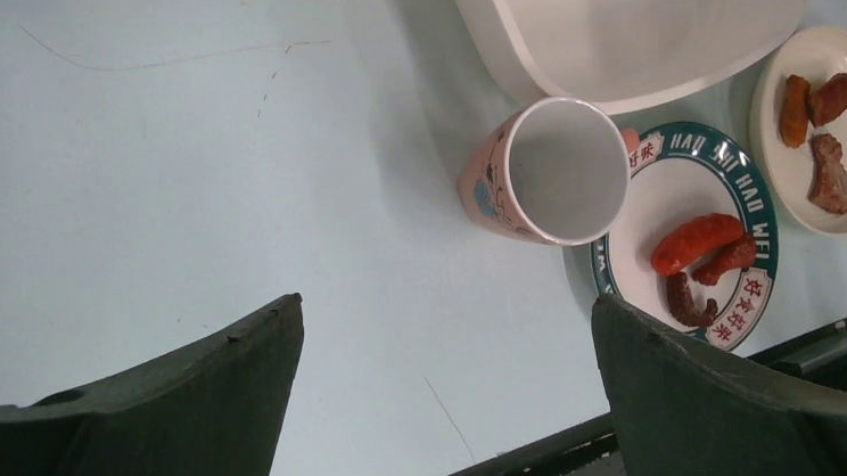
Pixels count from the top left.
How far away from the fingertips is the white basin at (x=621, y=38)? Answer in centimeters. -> 34.9
